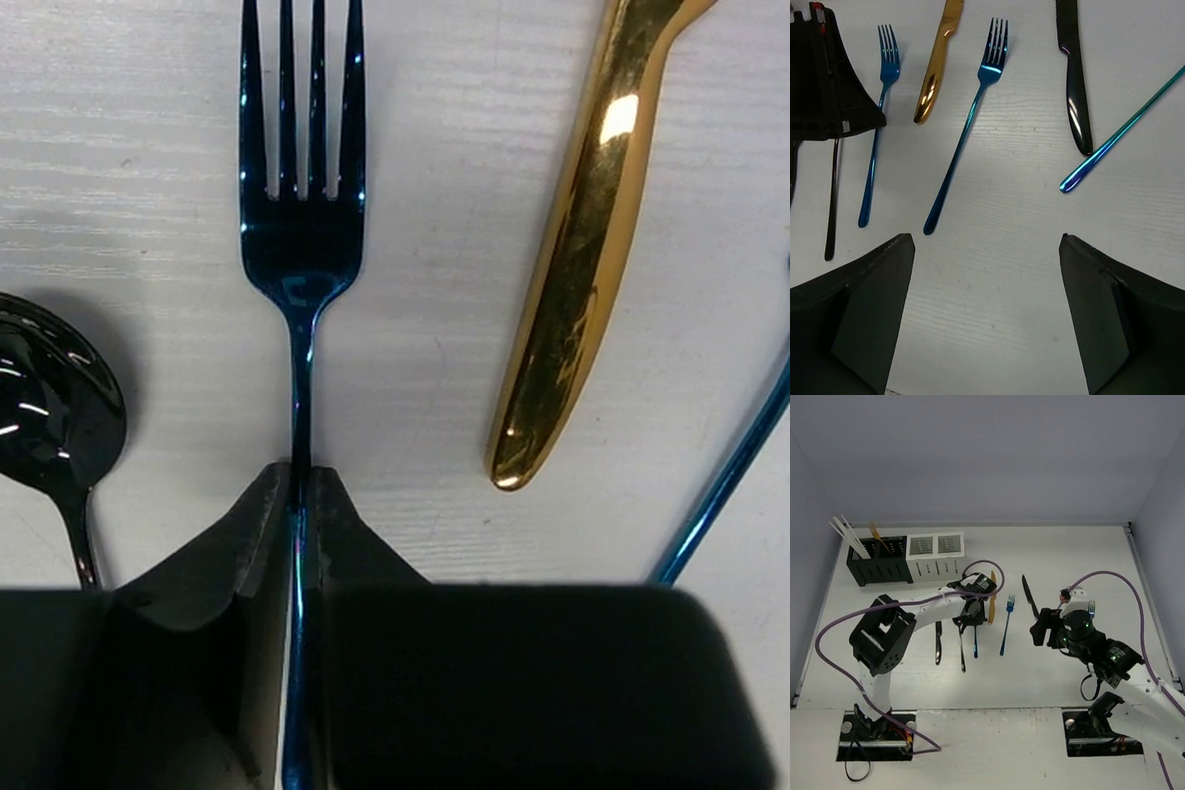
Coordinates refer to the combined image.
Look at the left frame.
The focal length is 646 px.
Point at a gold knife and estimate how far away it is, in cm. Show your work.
Location: (579, 280)
Endpoints: (548, 225), (628, 252)
Apparent size = sqrt((628 - 548)^2 + (252 - 225)^2) = 84 px
Physical size: about 1.7 cm
Distance = focal length * physical size / apparent size = 646 * 1.7 / 84 = 13.1 cm
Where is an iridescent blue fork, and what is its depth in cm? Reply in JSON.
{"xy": [299, 247], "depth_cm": 12.1}
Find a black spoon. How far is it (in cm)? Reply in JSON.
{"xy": [12, 387], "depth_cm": 11.5}
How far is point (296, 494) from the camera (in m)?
0.120
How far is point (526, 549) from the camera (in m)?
0.163
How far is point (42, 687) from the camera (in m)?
0.030
